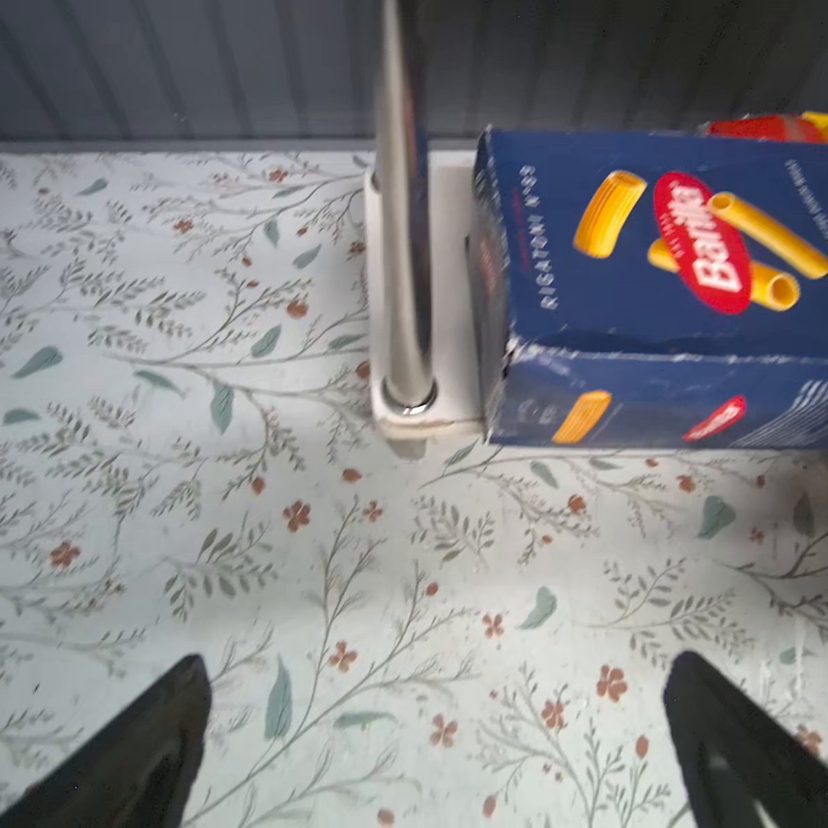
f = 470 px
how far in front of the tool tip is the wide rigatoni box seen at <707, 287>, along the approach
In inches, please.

5.5 in ahead.

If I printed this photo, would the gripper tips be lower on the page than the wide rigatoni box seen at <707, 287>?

Yes.

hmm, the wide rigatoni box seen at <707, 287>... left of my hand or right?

Right!

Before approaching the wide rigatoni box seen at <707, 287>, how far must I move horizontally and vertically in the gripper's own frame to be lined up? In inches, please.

You'd move 4.7 in to the right and 1.7 in up.

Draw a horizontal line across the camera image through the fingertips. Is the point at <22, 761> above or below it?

In the camera image, the point at <22, 761> is below the fingertips.

